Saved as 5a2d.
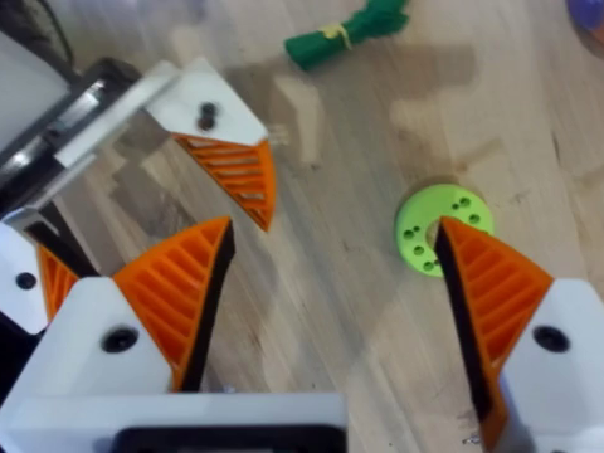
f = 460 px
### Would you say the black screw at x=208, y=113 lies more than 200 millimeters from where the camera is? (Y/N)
Y.

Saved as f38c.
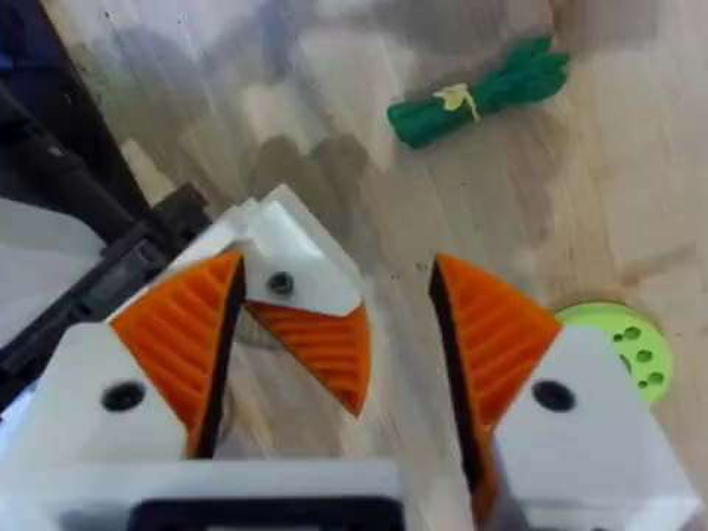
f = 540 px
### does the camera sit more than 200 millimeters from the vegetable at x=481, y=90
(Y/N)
Y.

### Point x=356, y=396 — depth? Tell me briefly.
About 233 millimeters from the camera.

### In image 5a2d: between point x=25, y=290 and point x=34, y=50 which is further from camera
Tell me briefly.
The farther one is point x=25, y=290.

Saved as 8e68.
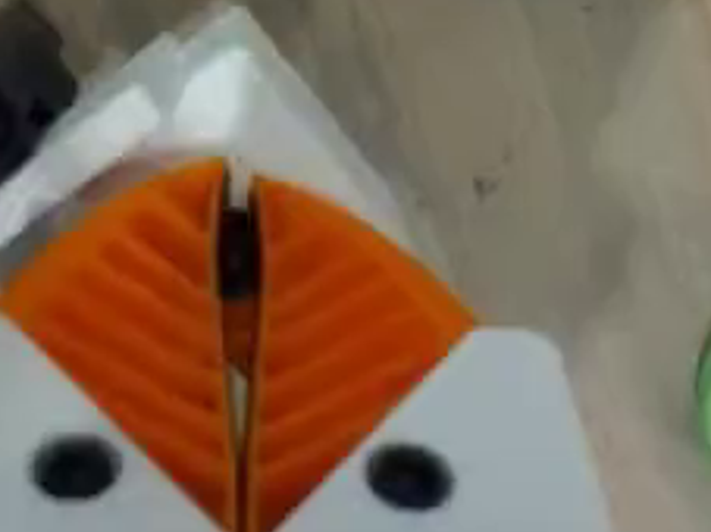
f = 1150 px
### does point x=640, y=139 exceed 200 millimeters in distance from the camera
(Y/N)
Y.

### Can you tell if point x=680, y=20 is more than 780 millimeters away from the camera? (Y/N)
N.

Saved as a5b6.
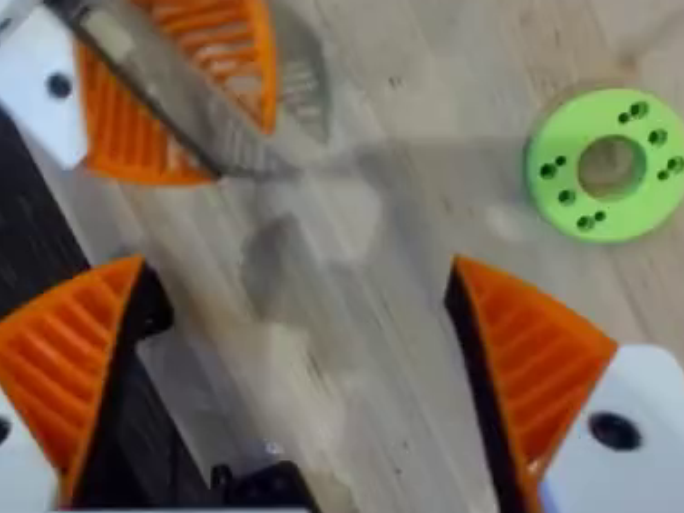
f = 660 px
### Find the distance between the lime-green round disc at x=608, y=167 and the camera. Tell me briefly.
I'd estimate 414 millimeters.

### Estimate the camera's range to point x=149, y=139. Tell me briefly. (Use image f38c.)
365 millimeters.

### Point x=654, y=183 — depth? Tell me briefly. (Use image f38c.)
About 334 millimeters from the camera.

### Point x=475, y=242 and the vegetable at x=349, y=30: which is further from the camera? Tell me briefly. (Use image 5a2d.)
It's the vegetable at x=349, y=30.

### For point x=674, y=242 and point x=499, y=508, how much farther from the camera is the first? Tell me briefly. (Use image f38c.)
242 millimeters more distance.

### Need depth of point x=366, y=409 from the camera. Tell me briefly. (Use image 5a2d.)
Roughly 514 millimeters.

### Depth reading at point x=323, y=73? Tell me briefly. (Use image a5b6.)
418 millimeters from the camera.

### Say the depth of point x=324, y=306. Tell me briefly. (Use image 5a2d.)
The depth is 471 millimeters.

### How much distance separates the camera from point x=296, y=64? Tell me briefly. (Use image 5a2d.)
390 millimeters, roughly.

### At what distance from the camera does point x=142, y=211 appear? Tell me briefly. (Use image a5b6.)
Estimated at 446 millimeters.

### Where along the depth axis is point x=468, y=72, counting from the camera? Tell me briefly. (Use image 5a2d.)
Its depth is about 384 millimeters.

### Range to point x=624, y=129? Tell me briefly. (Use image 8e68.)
362 millimeters from the camera.

